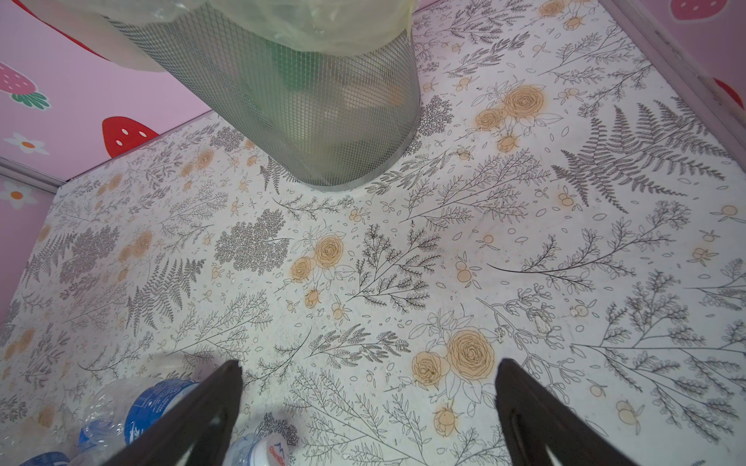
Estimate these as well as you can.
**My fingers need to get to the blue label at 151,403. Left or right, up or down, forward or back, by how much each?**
The arm brings its fingertips to the blue label at 151,403 by translating the gripper 21.9 centimetres left, 17.6 centimetres down and 9.7 centimetres forward.

